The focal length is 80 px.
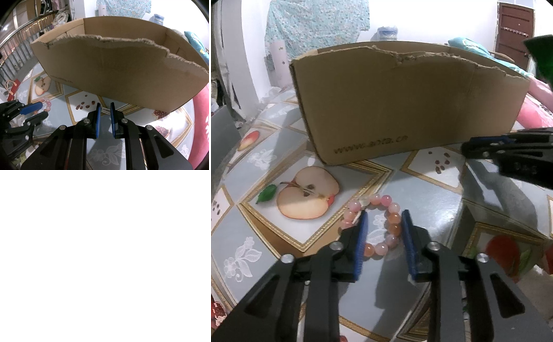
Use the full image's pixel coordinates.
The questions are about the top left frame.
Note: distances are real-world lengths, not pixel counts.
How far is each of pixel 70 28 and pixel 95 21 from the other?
0.096 m

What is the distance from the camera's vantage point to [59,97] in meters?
0.179

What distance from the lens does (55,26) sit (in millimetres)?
1026

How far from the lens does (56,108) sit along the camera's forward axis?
0.161m

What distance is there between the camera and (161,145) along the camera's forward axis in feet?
0.144

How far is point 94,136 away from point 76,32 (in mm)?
286

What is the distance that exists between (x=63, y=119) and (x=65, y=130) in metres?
0.103

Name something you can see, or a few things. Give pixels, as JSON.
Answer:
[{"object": "pink cushion", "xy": [201, 117]}, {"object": "bracelet", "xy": [45, 104]}, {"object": "railing", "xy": [19, 39]}, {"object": "open cardboard box", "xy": [117, 68]}, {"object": "red bag", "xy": [14, 89]}]

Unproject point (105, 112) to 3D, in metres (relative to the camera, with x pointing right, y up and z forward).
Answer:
(-0.002, -0.052, 0.156)

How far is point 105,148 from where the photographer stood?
11.5cm

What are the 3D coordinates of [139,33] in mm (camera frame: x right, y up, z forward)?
(107, 174, 211)

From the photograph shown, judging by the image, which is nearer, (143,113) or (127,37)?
(143,113)

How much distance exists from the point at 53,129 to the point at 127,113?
168 mm

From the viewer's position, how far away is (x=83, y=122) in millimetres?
77

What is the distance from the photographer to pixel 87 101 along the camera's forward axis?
0.572 ft

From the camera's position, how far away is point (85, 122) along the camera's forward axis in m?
0.077

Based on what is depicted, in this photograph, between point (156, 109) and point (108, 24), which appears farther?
point (108, 24)
